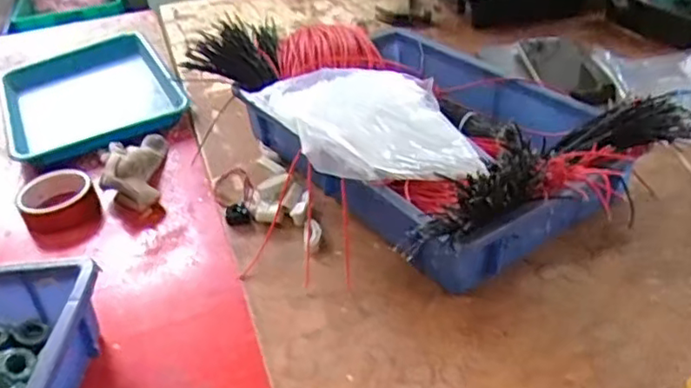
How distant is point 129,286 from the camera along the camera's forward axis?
656 mm

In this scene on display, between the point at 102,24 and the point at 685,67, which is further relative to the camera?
the point at 102,24

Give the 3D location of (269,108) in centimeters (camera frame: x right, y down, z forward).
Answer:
(-8.2, -9.2, 67.1)

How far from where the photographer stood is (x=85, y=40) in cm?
121.7

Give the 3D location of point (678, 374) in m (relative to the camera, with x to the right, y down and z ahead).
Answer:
(0.263, 0.143, 0.492)

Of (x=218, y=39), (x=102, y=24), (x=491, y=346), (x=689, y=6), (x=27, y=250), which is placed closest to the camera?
(x=491, y=346)

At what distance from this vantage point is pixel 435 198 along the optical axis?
0.603 m

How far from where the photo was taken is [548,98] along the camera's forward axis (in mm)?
745

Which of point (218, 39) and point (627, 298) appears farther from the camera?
point (218, 39)

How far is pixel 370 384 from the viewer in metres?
0.517

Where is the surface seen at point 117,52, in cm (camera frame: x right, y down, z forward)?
(-40.0, -24.9, 110.0)

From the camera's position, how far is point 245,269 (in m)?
0.642

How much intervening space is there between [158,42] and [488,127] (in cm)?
70.1

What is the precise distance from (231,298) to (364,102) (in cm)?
24.2

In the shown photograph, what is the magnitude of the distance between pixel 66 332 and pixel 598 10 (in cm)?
90.4

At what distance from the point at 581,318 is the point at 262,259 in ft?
1.025

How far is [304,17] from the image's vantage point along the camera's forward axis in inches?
47.92

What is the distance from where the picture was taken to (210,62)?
2.657 feet

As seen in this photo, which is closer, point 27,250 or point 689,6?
point 27,250

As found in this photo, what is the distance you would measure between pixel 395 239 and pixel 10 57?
93.7cm

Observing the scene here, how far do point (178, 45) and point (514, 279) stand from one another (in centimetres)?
81.3

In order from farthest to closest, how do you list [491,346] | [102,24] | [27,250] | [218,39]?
[102,24]
[218,39]
[27,250]
[491,346]

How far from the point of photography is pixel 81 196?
0.765 metres
